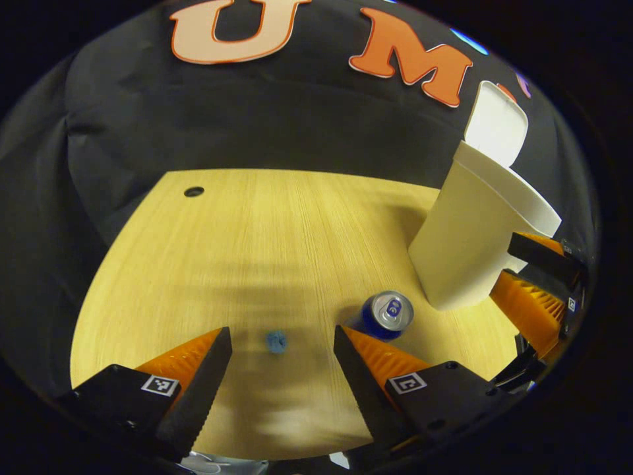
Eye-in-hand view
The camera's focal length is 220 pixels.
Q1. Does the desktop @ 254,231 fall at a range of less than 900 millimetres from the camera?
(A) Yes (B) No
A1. (A)

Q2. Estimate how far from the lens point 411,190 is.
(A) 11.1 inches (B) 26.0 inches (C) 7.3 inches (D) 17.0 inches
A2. (B)

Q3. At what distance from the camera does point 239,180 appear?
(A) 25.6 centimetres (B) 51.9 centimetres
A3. (B)

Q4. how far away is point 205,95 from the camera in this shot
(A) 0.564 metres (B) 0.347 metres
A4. (B)

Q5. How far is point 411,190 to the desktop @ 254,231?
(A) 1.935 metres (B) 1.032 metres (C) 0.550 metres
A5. (C)

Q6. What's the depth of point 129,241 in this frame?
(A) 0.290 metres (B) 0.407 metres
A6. (A)

